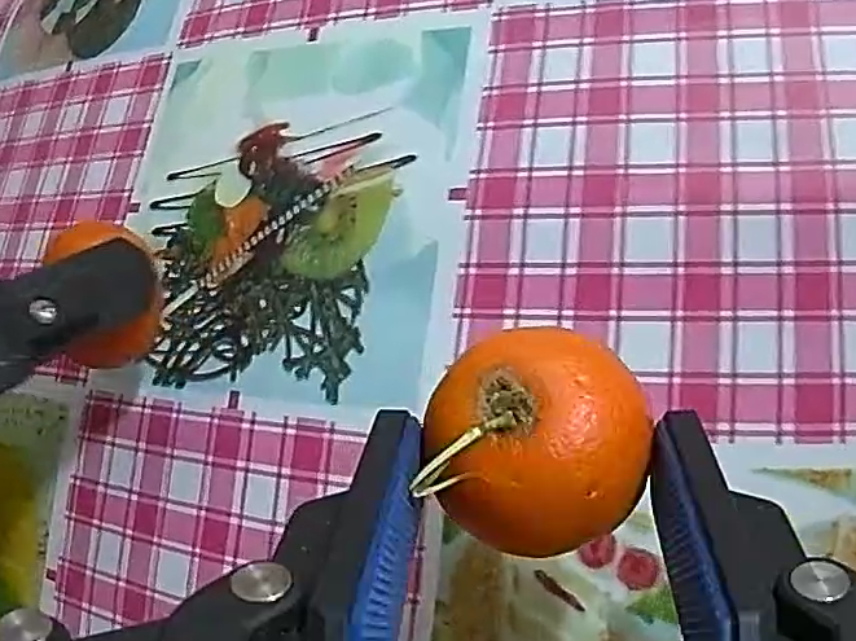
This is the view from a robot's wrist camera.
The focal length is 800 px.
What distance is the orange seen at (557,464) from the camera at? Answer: 10.7 cm
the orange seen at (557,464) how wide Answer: 3.1 cm
